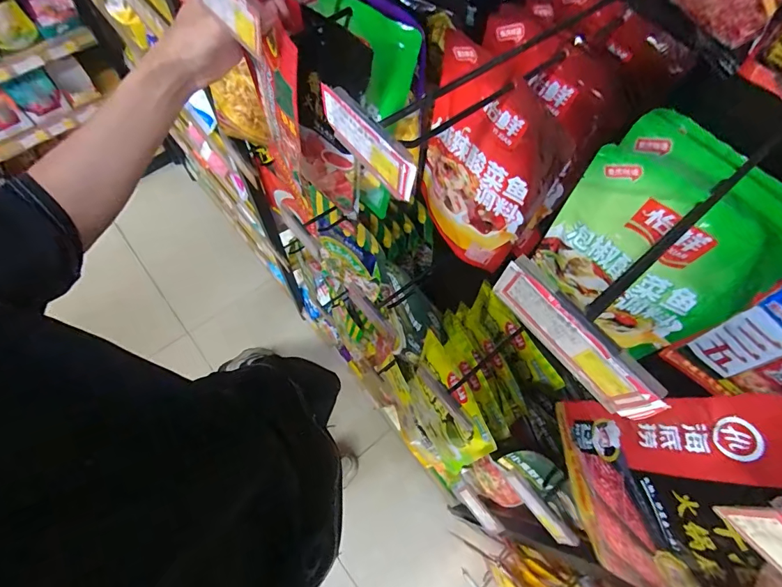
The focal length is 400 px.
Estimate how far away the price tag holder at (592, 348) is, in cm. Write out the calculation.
Endpoints: (503, 271), (654, 415)
Real span ≈ 12.0 cm
Span in the image = √((654 − 503)² + (415 − 271)²) = 209 px
Depth = focal length × real span / span in the image = 400 × 12.0 / 209 = 23.0 cm
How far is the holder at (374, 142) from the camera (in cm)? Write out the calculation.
Endpoints: (320, 87), (415, 184)
Real span ≈ 9.8 cm
Span in the image = √((415 − 320)² + (184 − 87)²) = 136 px
Depth = focal length × real span / span in the image = 400 × 9.8 / 136 = 28.8 cm
